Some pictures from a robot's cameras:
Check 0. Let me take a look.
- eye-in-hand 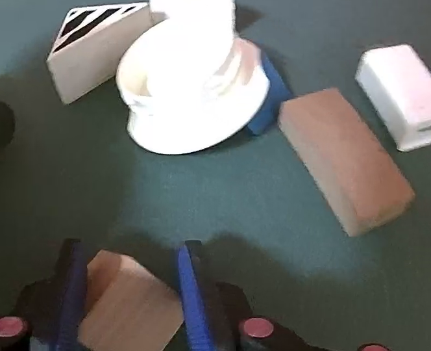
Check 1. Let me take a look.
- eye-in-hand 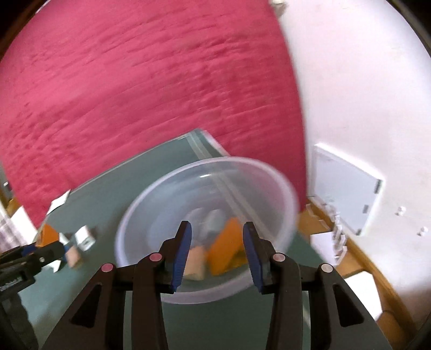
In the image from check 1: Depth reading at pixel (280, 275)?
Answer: around 63 mm
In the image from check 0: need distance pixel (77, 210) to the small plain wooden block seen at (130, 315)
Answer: around 53 mm
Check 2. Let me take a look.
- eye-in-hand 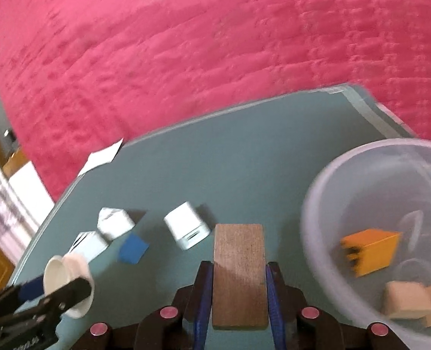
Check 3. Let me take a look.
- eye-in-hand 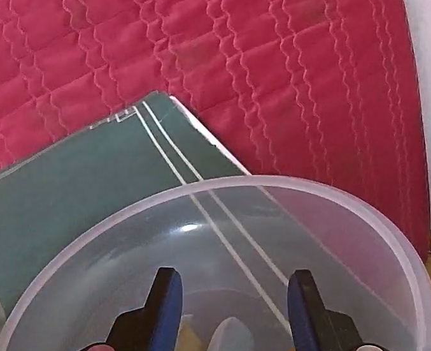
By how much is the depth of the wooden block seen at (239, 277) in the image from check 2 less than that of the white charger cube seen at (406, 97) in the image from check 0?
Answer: 44 mm
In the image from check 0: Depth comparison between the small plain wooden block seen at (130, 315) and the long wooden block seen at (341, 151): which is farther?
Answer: the long wooden block
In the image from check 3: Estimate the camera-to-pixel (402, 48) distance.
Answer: around 692 mm
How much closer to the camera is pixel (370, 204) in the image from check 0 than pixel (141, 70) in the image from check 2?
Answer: 432 mm
